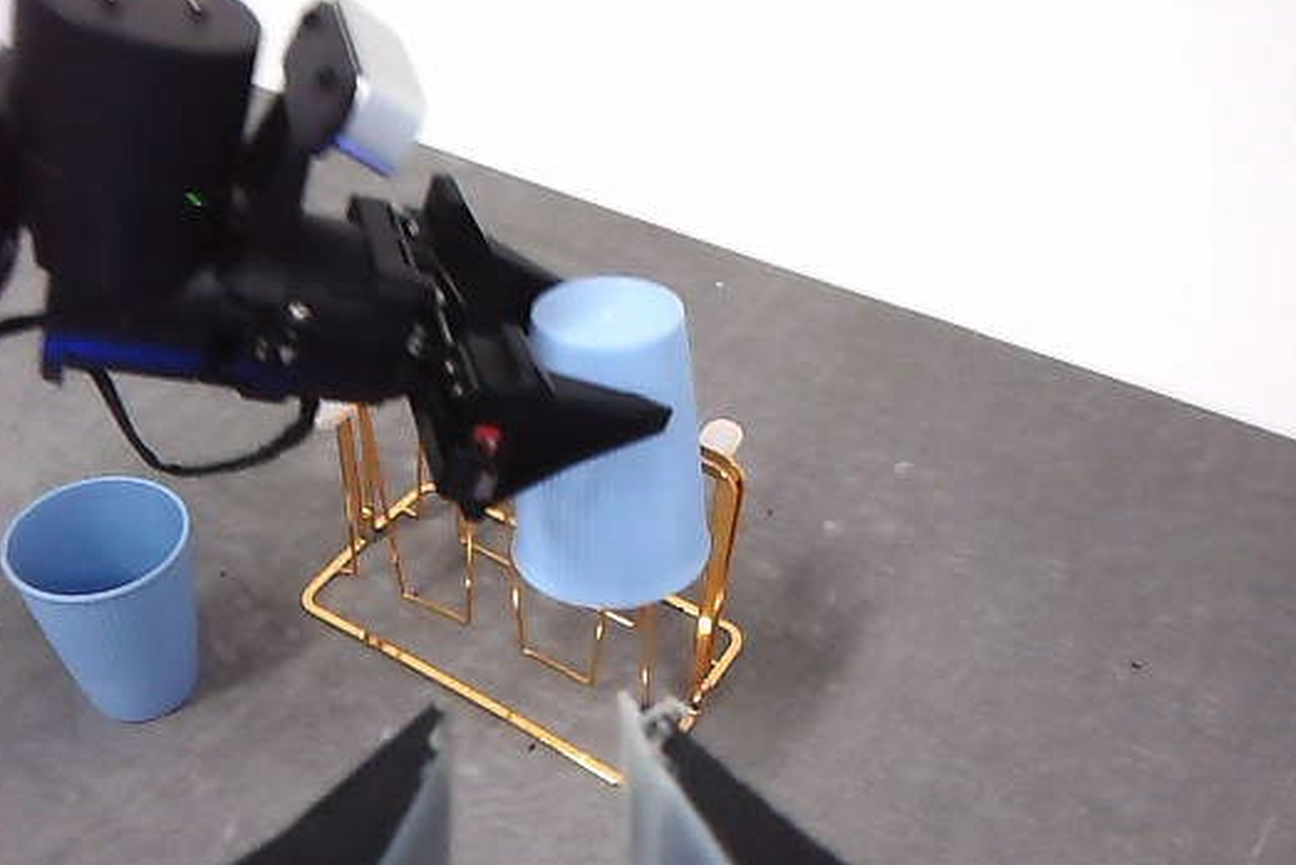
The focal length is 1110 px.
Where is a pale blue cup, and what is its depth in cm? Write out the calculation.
Pixel: (95, 556)
Edge pixels: (91, 480), (107, 715)
Apparent size = sqrt((107 - 91)^2 + (715 - 480)^2) = 236 px
Physical size: about 11.8 cm
Depth = focal length * physical size / apparent size = 1110 * 11.8 / 236 = 55.5 cm
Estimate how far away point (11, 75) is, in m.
0.303
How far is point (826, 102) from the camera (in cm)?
82.3
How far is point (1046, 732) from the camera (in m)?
0.593
